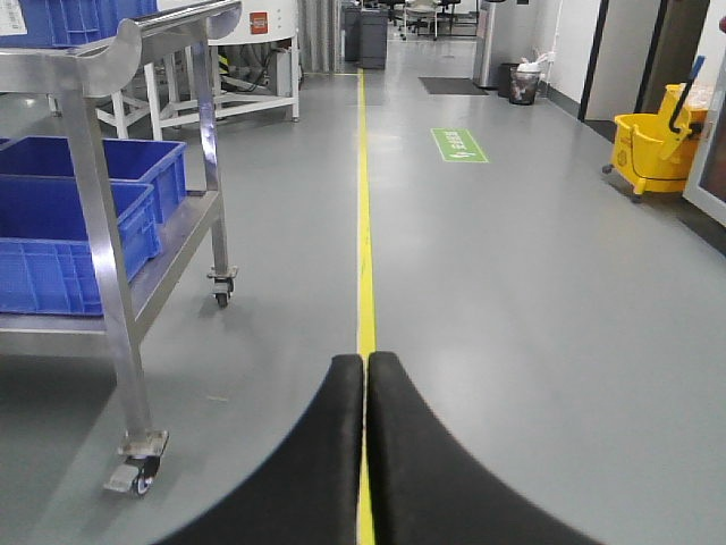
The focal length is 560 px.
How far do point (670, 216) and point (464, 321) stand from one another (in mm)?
1525

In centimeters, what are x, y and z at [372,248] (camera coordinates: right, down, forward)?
(4.1, -2.7, 232.7)

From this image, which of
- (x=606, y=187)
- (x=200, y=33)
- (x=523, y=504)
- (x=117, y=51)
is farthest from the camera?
(x=606, y=187)

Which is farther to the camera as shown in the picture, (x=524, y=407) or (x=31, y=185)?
(x=524, y=407)

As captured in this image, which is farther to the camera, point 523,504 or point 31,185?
point 31,185

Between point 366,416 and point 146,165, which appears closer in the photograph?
point 366,416

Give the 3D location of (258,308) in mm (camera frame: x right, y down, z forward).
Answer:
(-352, 180, 1891)

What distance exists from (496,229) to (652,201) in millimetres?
979

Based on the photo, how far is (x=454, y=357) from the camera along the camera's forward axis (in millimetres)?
1697

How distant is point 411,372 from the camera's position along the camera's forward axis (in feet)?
5.327

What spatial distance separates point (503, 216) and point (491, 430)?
4.698ft

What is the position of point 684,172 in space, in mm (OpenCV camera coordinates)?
(1541, -397, 2726)

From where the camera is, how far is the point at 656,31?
161.40 inches

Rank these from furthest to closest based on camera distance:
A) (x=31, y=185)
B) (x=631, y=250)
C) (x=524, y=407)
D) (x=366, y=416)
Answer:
1. (x=631, y=250)
2. (x=524, y=407)
3. (x=31, y=185)
4. (x=366, y=416)

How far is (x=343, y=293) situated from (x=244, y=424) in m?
0.681

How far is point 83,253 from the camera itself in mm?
1080

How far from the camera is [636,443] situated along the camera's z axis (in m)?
1.427

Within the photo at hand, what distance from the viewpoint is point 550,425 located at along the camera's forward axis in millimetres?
1465

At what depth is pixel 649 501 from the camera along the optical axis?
1270mm

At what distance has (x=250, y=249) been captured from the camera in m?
2.278

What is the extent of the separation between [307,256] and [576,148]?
2331 mm

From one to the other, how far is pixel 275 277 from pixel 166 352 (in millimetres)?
529

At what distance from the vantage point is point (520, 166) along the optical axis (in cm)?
336.1
